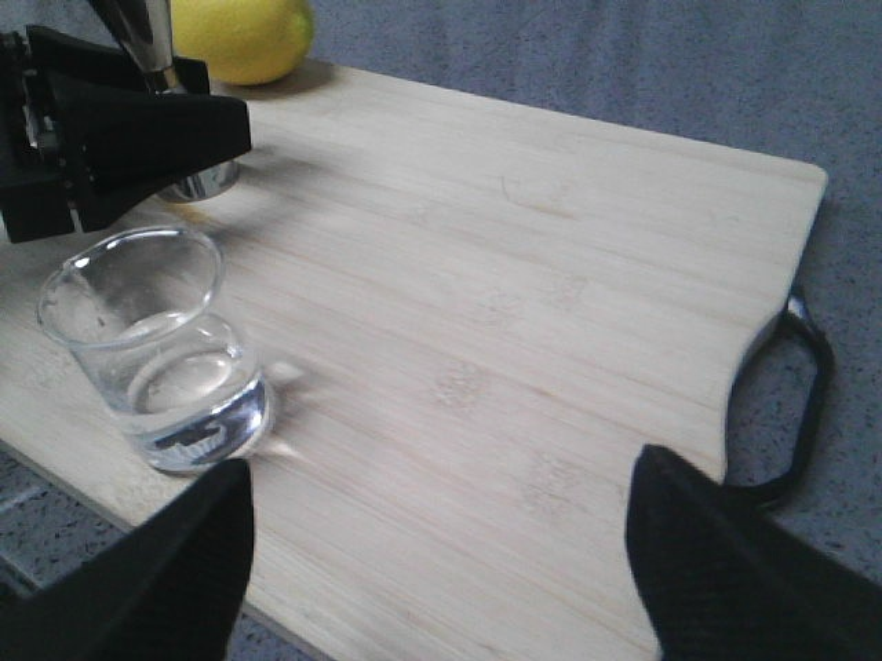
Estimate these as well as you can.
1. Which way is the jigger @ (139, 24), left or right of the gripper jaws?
left
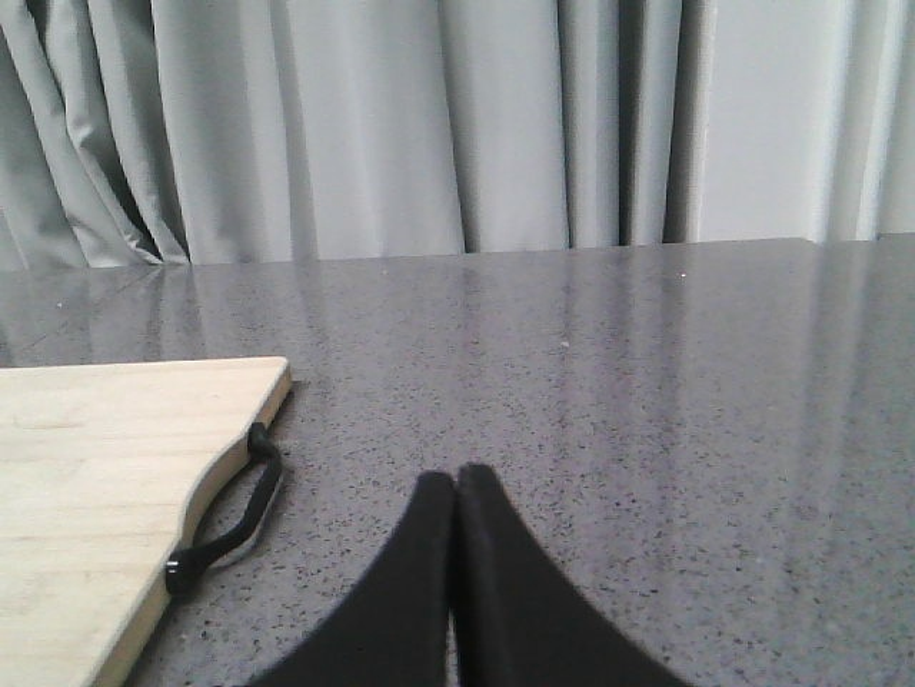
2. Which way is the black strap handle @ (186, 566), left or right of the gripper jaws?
left
